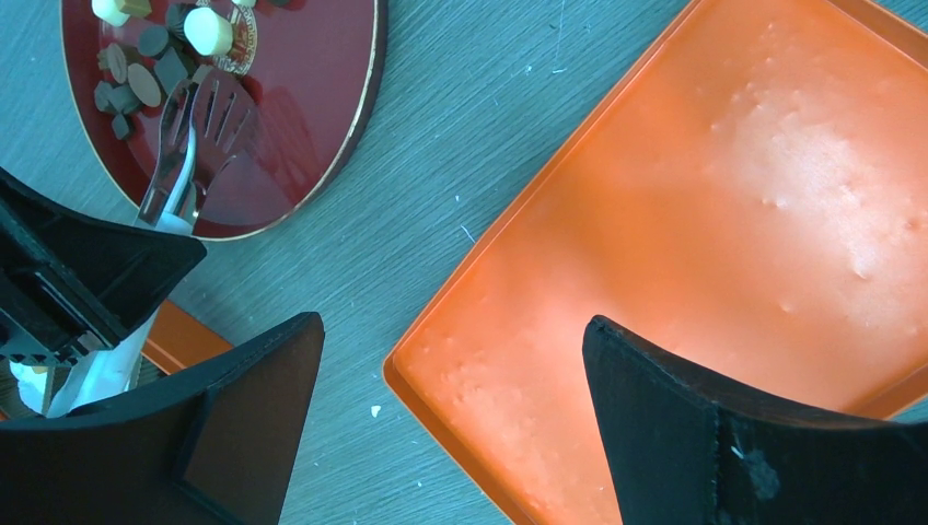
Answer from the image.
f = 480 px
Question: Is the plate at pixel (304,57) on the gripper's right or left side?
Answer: Left

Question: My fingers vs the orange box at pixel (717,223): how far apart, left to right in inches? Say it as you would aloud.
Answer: Six inches to the right

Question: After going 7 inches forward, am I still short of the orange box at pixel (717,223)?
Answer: Nope

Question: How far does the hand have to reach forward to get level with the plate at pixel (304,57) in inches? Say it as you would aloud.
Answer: Nine inches

